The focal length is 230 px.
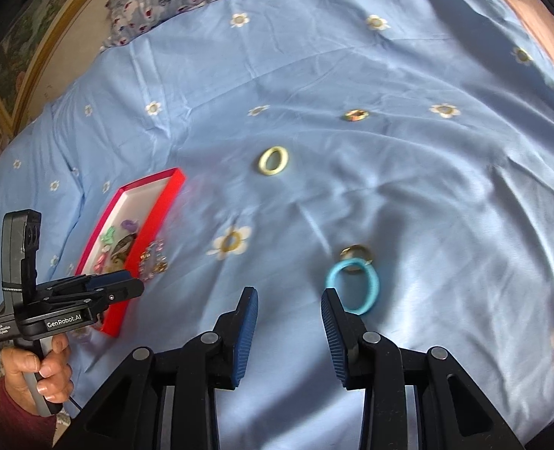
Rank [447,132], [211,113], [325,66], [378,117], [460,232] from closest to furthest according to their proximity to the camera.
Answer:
[460,232]
[447,132]
[378,117]
[325,66]
[211,113]

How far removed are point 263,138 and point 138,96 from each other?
19.27 inches

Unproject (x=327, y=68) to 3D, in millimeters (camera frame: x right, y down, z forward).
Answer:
(98, -316, 385)

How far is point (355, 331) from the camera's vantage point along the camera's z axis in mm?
79

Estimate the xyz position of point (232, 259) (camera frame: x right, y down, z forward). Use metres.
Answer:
(-0.043, 0.033, 0.218)

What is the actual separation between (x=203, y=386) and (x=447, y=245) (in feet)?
0.534

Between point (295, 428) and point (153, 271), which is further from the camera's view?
point (153, 271)

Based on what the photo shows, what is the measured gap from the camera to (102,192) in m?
0.633

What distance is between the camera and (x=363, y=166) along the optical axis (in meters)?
0.217

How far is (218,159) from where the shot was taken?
36.2 cm

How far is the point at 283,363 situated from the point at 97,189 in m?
0.885

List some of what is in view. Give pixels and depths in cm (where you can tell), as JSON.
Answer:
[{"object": "pastel beaded bracelet", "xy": [153, 263]}, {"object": "blue ring", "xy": [353, 286]}, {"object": "small gold ring", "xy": [354, 254]}, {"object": "red box", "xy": [149, 234], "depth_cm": 30.5}, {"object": "yellow ring", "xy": [273, 160]}]

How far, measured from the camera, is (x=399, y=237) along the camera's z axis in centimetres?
15.3

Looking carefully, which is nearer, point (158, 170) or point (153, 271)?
point (153, 271)

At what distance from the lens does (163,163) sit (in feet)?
1.737

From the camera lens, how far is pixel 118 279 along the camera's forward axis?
212 millimetres

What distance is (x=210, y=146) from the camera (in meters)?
0.402

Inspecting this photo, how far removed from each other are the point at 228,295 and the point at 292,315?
0.205 feet
